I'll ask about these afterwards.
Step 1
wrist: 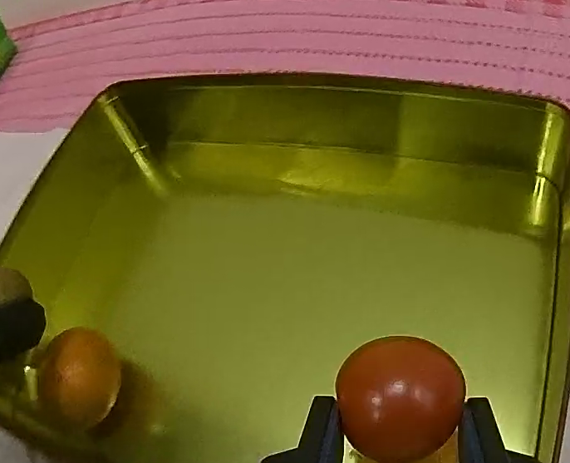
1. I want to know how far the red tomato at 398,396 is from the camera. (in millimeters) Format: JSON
{"answer_mm": 105}
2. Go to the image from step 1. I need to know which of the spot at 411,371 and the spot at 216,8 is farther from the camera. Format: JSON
{"answer": "spot at 216,8"}
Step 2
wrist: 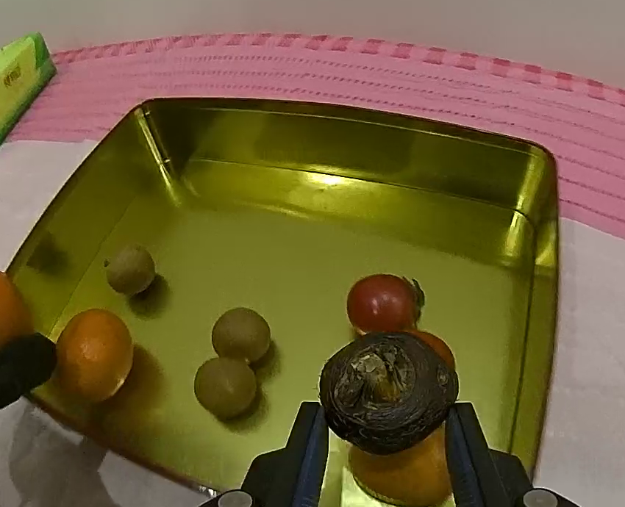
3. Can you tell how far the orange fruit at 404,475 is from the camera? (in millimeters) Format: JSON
{"answer_mm": 128}
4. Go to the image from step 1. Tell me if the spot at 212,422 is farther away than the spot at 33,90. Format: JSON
{"answer": false}
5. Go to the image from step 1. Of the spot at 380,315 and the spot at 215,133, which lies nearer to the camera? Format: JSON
{"answer": "spot at 380,315"}
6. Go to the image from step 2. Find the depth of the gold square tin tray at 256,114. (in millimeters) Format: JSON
{"answer_mm": 238}
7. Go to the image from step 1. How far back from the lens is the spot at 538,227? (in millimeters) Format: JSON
{"answer_mm": 202}
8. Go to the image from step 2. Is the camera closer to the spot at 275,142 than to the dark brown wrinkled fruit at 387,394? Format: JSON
{"answer": false}
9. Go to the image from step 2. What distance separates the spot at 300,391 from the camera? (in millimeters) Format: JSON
{"answer_mm": 183}
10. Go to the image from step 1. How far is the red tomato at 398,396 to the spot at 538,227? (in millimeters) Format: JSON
{"answer_mm": 134}
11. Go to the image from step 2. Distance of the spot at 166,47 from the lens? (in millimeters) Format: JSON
{"answer_mm": 406}
